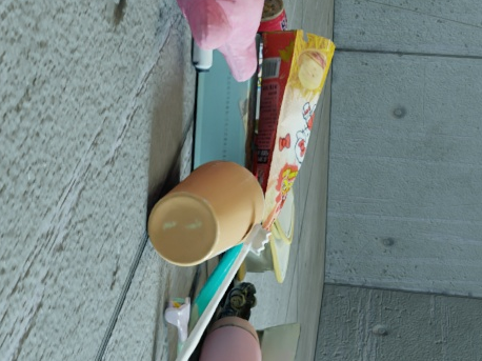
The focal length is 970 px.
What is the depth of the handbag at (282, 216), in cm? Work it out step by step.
Opposite edges: (277, 126), (268, 271)
Real size ~ 17.6 cm
Size in the image = sqrt((277 - 268)**2 + (271 - 126)**2) = 145 px
Distance from the camera = focal length * real size / size in the image = 970 * 17.6 / 145 = 117.7 cm
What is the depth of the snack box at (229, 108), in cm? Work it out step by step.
Opposite edges: (198, 48), (198, 168)
Real size ~ 11.7 cm
Size in the image = 168 - 48 = 120 px
Distance from the camera = focal length * real size / size in the image = 970 * 11.7 / 120 = 94.6 cm
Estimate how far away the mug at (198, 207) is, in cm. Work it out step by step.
Opposite edges: (158, 254), (252, 174)
Real size ~ 10.3 cm
Size in the image = sqrt((252 - 158)**2 + (254 - 174)**2) = 123 px
Distance from the camera = focal length * real size / size in the image = 970 * 10.3 / 123 = 81.2 cm
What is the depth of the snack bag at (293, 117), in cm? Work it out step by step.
Opposite edges: (291, 30), (270, 230)
Real size ~ 19.7 cm
Size in the image = sqrt((291 - 270)**2 + (230 - 30)**2) = 201 px
Distance from the camera = focal length * real size / size in the image = 970 * 19.7 / 201 = 95.1 cm
